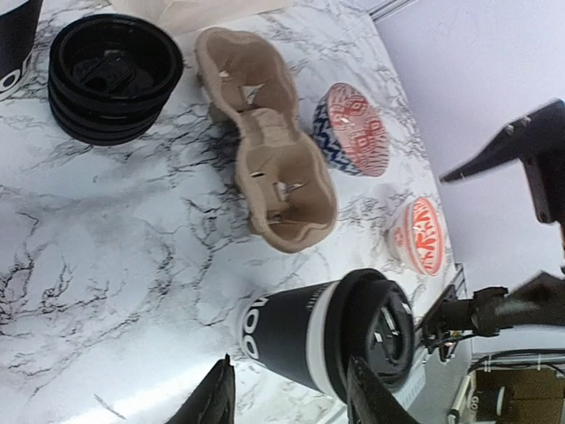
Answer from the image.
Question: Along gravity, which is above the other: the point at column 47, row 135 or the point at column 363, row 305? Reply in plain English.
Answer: The point at column 363, row 305 is higher.

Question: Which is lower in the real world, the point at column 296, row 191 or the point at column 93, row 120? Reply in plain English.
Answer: It's the point at column 296, row 191.

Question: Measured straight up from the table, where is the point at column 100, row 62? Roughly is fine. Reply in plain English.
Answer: Its height is 4 cm.

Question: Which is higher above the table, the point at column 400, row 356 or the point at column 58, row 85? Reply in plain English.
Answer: The point at column 400, row 356 is higher.

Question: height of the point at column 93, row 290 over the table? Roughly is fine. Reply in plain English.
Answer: Its height is 0 cm.

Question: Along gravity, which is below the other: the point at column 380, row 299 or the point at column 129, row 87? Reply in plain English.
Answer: It's the point at column 129, row 87.

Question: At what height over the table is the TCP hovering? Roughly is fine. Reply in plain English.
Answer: The drop is 14 cm.

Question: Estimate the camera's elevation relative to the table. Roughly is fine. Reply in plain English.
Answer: It's 21 cm up.

